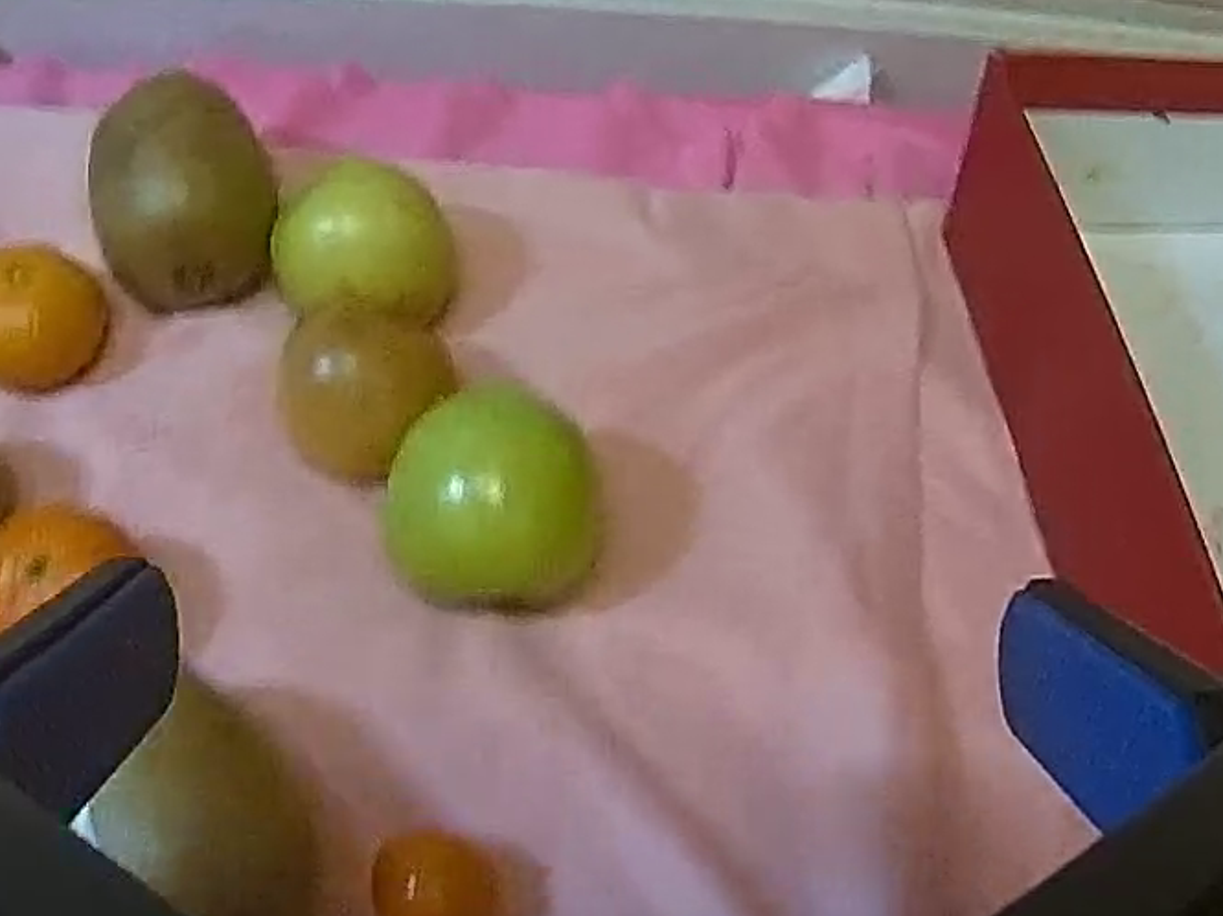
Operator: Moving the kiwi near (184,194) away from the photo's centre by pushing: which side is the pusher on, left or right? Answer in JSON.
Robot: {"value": "right"}
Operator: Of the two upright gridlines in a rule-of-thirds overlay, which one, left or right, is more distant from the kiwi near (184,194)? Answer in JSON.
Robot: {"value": "right"}
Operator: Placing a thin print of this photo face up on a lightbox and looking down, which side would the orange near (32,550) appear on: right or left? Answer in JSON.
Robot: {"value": "left"}
